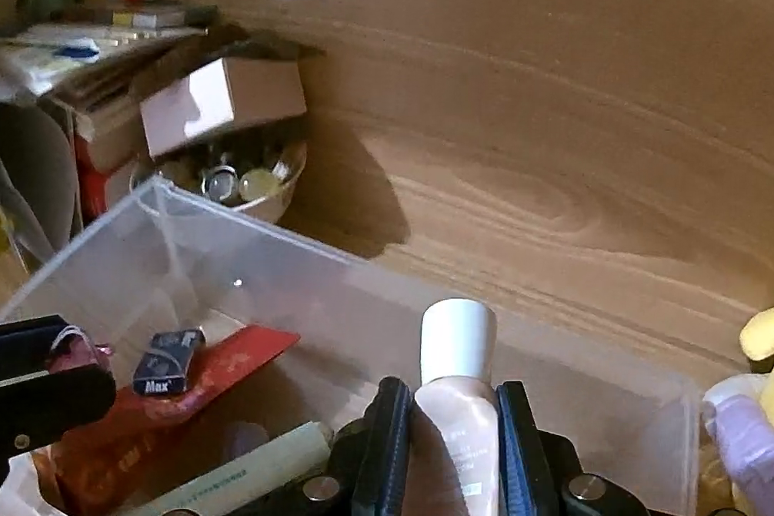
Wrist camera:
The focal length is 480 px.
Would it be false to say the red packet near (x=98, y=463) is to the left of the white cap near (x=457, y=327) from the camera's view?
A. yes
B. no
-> B.
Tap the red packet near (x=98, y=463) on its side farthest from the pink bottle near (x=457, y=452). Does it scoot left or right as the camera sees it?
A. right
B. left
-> A.
